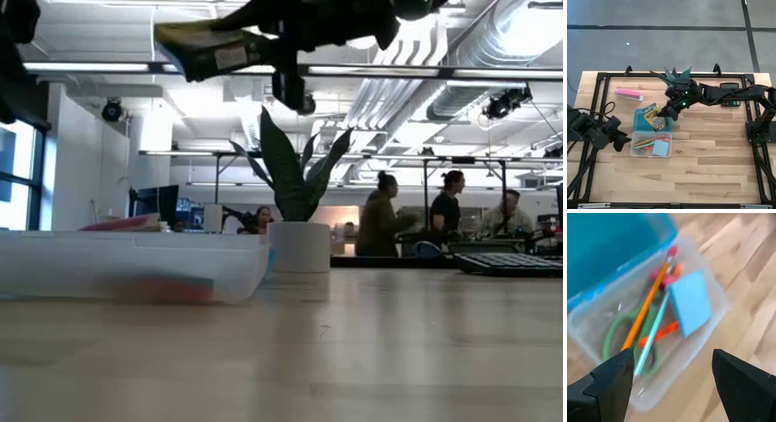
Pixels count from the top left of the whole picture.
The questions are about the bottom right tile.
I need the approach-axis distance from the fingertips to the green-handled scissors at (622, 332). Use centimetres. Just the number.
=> 14.0
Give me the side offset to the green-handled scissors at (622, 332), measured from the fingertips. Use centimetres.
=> left 5.8
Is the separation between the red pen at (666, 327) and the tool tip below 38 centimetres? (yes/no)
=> Yes.
